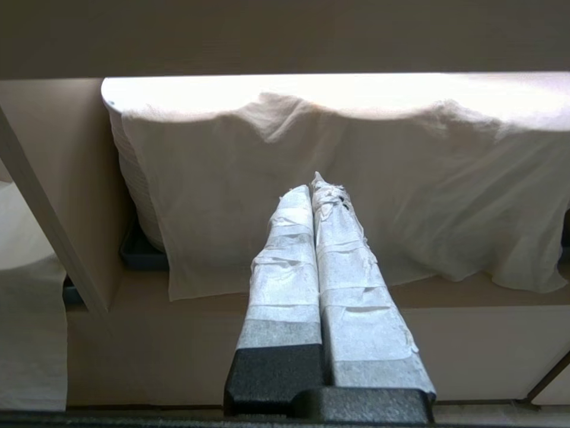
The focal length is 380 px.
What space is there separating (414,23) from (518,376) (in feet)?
2.49

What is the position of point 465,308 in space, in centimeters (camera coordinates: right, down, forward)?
(28.9, 15.1, 60.9)

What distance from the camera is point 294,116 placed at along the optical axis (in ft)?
1.69

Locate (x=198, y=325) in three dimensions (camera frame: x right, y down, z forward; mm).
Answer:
(-144, 185, 627)

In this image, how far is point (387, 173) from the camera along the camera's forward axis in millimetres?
547

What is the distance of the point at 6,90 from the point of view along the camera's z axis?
0.38 metres

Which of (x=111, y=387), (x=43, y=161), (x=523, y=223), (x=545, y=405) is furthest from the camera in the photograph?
(x=545, y=405)

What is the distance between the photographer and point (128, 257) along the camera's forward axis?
0.64 meters

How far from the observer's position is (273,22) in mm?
317

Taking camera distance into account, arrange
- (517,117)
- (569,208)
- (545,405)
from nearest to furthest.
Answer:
(517,117) → (569,208) → (545,405)

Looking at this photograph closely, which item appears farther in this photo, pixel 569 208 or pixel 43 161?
pixel 569 208

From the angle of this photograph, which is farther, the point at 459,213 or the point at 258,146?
the point at 459,213

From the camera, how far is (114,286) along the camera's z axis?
62.9 centimetres

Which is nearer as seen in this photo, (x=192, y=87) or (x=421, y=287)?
(x=192, y=87)

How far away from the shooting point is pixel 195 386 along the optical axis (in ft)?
2.52

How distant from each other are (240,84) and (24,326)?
518 millimetres

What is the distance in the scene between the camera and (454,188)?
0.57m

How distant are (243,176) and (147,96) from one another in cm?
16.9

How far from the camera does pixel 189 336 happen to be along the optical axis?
2.122ft

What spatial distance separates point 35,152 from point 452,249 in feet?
1.99

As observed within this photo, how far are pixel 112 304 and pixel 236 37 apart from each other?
0.48m

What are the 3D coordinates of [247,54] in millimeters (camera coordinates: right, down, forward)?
(-33, -141, 338)

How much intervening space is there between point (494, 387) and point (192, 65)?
85.1 centimetres
